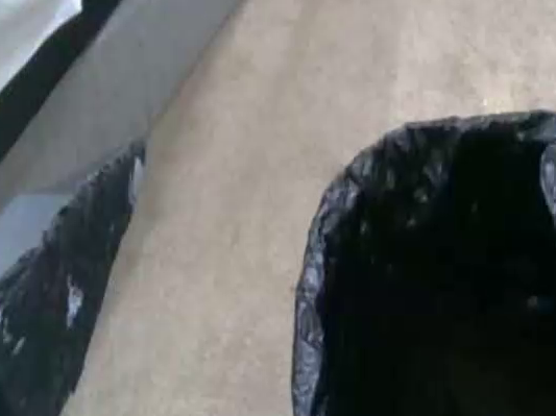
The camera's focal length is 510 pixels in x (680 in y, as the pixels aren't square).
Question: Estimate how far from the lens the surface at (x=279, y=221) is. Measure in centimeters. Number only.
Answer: 65.8

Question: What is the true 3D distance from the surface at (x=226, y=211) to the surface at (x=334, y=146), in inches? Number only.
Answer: 6.5

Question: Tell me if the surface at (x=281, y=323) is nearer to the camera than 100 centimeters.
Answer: yes

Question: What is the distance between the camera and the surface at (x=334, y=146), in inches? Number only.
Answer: 28.2

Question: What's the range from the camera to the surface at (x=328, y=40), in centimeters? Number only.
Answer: 86.2

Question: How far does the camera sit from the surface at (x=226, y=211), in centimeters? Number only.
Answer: 68.5

